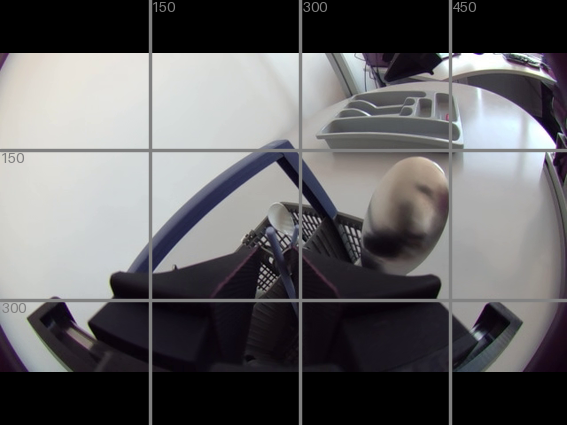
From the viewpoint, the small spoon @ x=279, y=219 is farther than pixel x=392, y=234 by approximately 15.5 centimetres.
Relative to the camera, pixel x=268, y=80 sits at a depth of 76.4 centimetres.
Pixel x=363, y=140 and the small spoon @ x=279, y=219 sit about 30.5 centimetres from each other.
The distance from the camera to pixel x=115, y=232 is 46.1 centimetres.
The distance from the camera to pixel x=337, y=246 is 18.9 centimetres.
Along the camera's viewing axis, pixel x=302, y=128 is 75.7 centimetres out.
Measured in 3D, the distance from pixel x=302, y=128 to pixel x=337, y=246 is 65.4 centimetres.
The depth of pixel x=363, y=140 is 40.9 centimetres.
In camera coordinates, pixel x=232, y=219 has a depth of 52.2 centimetres.
